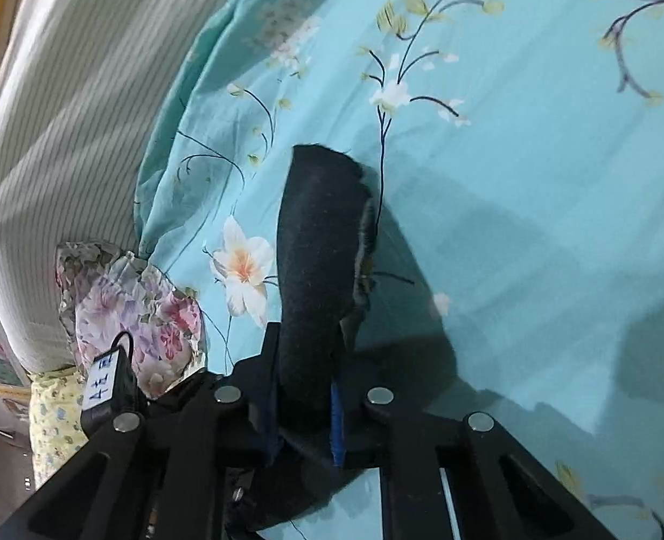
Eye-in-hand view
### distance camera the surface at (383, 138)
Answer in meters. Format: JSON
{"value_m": 0.159}

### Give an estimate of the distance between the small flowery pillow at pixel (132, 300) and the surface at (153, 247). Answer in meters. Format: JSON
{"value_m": 0.086}

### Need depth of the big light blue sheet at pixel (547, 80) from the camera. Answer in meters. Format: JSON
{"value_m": 0.090}

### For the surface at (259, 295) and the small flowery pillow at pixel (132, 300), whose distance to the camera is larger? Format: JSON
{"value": "small flowery pillow at pixel (132, 300)"}

